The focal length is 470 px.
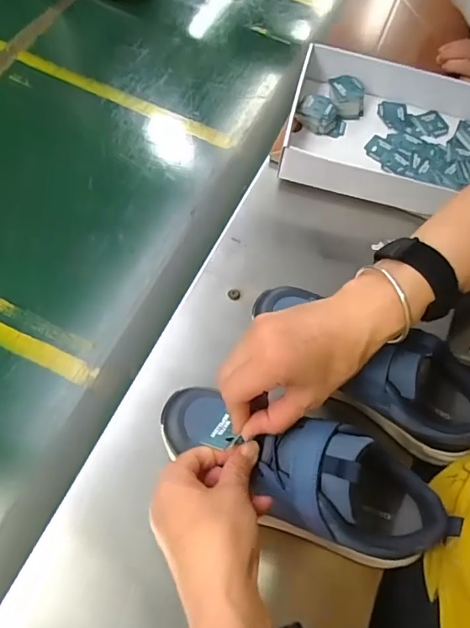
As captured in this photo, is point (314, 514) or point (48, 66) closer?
point (314, 514)

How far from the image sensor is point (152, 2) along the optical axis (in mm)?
741

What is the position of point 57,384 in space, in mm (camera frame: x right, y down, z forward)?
(-170, 67, 456)

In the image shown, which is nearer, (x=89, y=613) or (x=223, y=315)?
(x=89, y=613)

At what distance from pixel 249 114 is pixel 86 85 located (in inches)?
8.76

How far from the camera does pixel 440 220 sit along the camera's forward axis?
1.140ft

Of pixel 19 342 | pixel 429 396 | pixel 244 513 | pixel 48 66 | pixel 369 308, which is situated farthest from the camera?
pixel 48 66

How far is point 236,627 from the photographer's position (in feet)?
0.781

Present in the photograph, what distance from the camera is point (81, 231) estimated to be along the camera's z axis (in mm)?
564

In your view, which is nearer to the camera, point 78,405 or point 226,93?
point 78,405

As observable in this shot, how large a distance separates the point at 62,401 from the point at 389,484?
300 mm

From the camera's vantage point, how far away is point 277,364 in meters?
0.307

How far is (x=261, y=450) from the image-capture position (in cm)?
35.8

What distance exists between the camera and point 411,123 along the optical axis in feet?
1.977

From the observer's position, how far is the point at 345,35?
2.790 ft

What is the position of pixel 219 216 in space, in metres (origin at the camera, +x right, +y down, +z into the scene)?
(-0.019, -0.117, 0.564)

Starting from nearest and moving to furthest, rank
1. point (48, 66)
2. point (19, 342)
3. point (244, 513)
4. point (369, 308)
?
point (244, 513)
point (369, 308)
point (19, 342)
point (48, 66)

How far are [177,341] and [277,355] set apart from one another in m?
0.174

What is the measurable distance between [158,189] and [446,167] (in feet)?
1.163

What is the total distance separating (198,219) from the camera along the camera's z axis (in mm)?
563

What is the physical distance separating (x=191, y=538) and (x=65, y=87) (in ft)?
1.981

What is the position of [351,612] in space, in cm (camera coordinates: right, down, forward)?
(9.6, 24.6, 38.6)

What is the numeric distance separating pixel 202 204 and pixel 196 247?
74 mm
